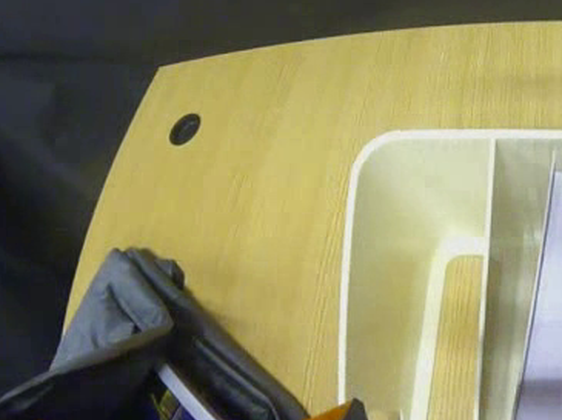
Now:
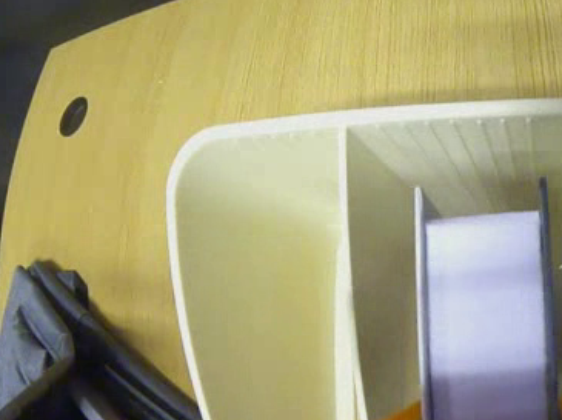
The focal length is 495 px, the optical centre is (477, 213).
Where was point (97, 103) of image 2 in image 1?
[211, 121]
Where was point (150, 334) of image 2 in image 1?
[243, 320]
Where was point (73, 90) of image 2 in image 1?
[184, 106]
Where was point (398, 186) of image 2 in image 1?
[514, 195]
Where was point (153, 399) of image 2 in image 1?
[240, 373]
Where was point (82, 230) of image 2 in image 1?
[183, 227]
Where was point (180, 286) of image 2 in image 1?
[349, 240]
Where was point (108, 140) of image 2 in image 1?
[221, 153]
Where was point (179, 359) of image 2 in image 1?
[269, 340]
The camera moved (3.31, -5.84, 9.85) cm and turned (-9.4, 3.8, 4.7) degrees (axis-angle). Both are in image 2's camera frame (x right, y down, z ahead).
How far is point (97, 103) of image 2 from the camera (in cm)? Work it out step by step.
Same point in image 1: (211, 121)
Lens distortion: too large to triangulate
Estimated depth ≈ 45.4 cm
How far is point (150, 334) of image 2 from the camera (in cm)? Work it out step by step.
Same point in image 1: (243, 320)
Lens distortion: too large to triangulate
Estimated depth ≈ 37.8 cm
